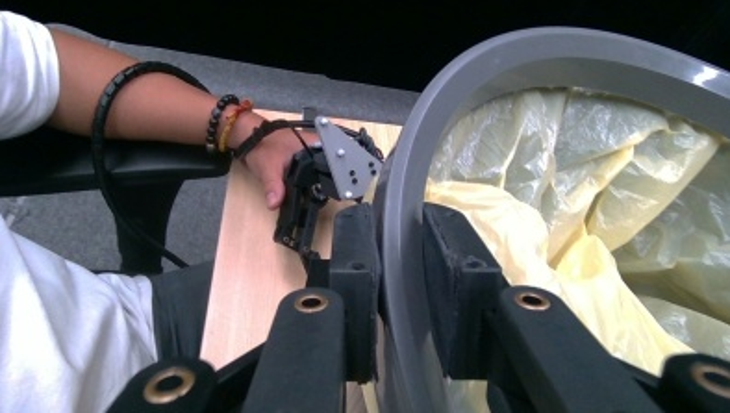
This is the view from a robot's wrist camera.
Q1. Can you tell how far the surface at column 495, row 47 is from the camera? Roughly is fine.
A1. Around 17 cm.

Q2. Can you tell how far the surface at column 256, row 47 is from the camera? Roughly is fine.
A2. Around 129 cm.

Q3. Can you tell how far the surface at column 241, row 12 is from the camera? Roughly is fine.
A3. Around 119 cm.

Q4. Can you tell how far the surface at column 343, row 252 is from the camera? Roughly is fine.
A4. Around 8 cm.

